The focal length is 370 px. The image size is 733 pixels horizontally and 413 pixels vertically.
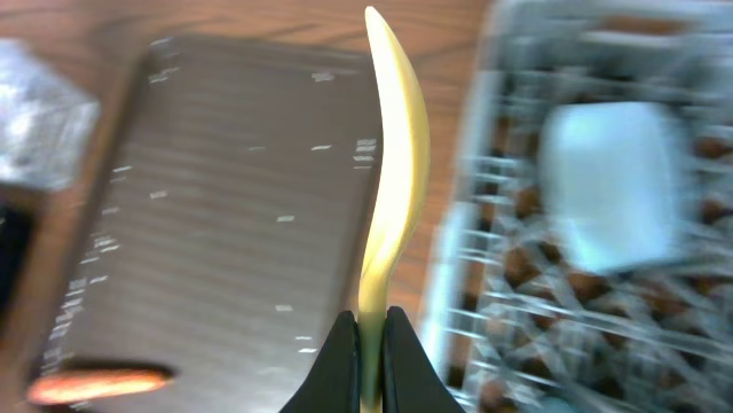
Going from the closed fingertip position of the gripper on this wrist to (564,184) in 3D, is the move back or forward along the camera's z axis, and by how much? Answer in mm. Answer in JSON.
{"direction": "forward", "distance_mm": 125}

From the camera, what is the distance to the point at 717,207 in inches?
11.55

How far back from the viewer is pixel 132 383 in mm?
338

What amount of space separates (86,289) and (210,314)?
14.4 centimetres

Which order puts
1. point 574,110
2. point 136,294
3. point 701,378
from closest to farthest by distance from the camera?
point 574,110
point 701,378
point 136,294

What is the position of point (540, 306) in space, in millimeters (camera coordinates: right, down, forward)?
(142, 82, 297)

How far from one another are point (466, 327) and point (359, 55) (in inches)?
10.97

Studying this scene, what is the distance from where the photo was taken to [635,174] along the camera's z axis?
8.01 inches

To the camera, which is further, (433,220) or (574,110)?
(433,220)

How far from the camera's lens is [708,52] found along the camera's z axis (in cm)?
27.1

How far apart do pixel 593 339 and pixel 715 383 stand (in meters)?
0.081

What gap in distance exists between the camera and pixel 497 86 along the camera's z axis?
0.337m

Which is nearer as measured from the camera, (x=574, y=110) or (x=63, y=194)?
(x=574, y=110)

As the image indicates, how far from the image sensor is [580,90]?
0.325 metres

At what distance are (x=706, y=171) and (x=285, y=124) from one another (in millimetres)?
371

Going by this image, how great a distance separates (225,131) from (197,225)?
102 mm

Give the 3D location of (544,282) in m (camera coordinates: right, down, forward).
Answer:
(0.149, 0.064, 0.303)

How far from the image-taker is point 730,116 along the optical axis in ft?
0.965

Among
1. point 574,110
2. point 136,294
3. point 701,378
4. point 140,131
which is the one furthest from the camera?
point 140,131

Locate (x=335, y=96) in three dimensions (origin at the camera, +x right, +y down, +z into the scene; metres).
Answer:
(-0.028, -0.109, 0.377)

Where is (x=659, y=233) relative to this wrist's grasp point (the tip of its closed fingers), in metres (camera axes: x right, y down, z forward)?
(0.167, -0.019, 0.113)

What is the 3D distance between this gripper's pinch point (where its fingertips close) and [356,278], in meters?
0.242

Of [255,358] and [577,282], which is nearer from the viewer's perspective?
[577,282]

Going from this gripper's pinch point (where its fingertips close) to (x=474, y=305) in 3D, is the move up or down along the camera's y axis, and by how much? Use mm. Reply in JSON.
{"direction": "down", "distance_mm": 50}

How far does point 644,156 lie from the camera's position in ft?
0.667

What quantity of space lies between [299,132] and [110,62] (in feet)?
0.869

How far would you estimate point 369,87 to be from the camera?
37.3 cm
